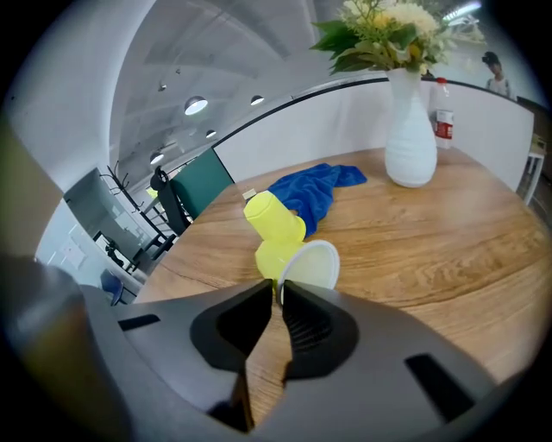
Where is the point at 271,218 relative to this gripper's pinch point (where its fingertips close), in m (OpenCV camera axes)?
(-0.001, -0.053, 0.053)

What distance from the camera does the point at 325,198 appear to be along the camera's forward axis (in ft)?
0.775

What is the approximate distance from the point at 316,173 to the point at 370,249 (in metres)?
0.232

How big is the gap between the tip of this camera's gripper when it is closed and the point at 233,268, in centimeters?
13.0

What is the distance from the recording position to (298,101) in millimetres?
331

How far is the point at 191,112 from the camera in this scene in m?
1.880

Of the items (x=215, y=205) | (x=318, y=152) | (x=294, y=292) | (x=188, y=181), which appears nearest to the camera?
(x=294, y=292)

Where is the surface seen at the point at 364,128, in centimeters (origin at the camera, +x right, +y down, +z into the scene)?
(27.8, -29.0, 32.2)

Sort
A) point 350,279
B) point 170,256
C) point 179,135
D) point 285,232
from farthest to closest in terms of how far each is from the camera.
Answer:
point 179,135 → point 170,256 → point 285,232 → point 350,279

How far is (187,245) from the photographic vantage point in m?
0.344

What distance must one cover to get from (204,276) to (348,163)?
1.494ft

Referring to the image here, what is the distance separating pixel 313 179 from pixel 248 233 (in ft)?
0.632

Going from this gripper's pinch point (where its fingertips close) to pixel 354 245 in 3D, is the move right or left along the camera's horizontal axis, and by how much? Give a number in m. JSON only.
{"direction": "right", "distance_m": 0.109}

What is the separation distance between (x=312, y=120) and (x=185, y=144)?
5582 mm

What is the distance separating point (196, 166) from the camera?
704 millimetres

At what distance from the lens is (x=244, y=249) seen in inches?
9.33

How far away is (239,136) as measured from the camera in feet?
1.538

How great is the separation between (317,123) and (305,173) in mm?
207

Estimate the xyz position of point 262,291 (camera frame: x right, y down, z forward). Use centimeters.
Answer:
(-1.2, 5.7, 9.3)

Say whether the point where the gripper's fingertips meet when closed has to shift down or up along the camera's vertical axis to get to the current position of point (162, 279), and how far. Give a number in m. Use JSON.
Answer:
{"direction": "down", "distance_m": 0.112}

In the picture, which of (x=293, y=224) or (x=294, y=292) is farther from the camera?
(x=293, y=224)

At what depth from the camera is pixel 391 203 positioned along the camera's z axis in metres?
0.177

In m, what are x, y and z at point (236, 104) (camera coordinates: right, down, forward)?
(-1.587, -4.390, 3.953)

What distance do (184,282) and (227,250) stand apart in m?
0.124

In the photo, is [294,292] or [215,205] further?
[215,205]

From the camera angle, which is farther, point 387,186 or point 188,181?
point 188,181

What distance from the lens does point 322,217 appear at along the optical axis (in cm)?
21.2
